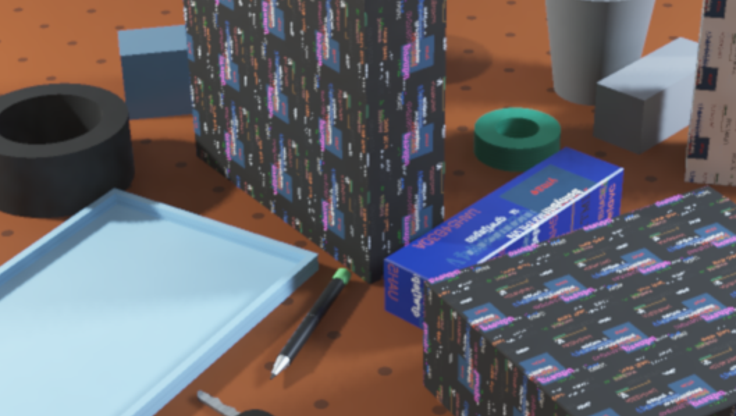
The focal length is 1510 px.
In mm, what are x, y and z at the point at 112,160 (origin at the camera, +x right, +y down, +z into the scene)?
(-177, -33, 1040)

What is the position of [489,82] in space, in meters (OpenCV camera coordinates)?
(0.095, -0.099, 1.199)

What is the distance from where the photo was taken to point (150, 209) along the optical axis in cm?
102.6

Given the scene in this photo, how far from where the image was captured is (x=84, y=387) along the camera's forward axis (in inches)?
34.11

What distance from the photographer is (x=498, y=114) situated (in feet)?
3.648

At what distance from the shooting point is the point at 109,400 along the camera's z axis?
856mm

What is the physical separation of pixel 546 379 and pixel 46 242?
0.385 metres

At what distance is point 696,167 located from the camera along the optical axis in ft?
3.457

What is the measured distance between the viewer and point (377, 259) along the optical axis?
95.2 cm

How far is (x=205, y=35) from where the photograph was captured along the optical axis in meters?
1.030

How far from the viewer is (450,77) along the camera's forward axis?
1209 millimetres
